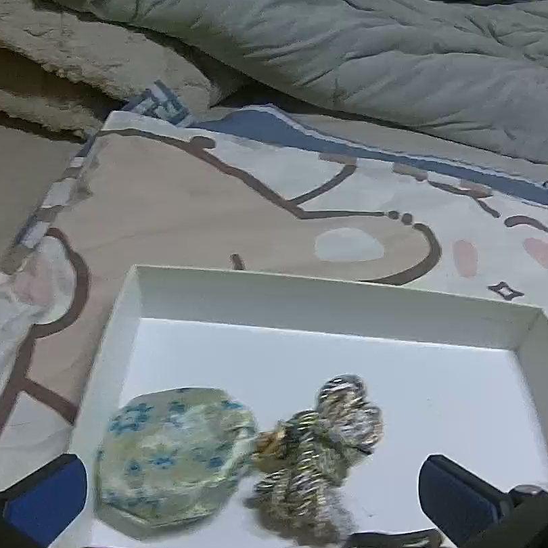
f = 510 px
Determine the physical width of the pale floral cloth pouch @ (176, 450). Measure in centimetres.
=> About 8.8 centimetres.
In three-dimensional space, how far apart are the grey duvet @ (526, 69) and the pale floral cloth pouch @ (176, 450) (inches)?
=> About 30.9 inches.
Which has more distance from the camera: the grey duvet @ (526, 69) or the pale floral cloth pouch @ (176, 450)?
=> It's the grey duvet.
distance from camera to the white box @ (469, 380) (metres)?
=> About 0.354 metres.
